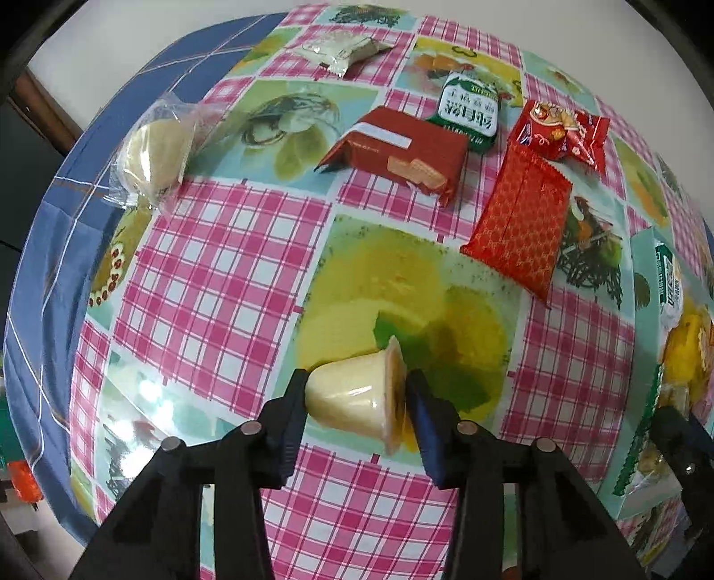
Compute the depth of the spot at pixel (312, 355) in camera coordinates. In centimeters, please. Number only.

13.1

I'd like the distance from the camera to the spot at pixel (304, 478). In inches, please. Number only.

4.6

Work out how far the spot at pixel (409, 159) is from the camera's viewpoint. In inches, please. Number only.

5.0

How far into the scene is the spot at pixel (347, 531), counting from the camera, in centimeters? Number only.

10.9

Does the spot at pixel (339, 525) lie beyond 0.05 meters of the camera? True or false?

true

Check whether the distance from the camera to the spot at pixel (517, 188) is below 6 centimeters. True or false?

false

